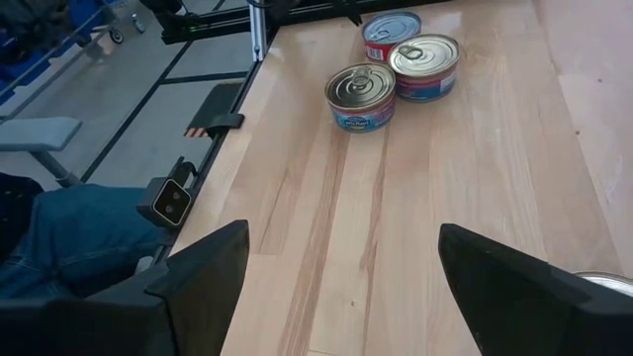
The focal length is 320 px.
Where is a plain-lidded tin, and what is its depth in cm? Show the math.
Location: (359, 88)
Edge pixels: (326, 97), (394, 97)
Apparent size = 394 − 326 = 68 px
True size ≈ 8.0 cm
Depth = focal length × true size ÷ apparent size = 320 × 8.0 ÷ 68 = 37.6 cm
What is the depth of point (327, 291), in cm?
29.0
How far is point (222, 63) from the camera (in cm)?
233.2
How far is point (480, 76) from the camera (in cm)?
40.2
